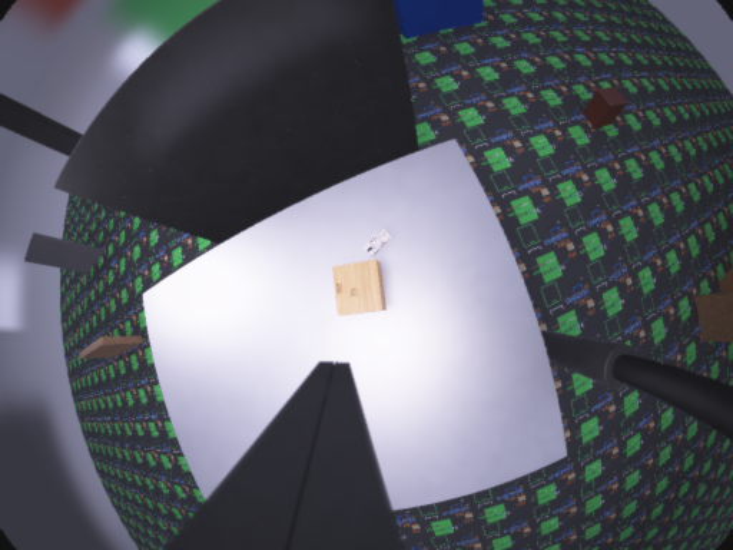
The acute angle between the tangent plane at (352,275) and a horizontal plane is 0 deg.
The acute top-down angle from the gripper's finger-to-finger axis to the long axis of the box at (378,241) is 46 deg.
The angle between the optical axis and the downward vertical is 15 deg.
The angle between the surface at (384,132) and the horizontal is 90 deg.
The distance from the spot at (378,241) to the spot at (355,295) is 0.109m.
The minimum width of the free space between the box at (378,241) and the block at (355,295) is 0.013m.
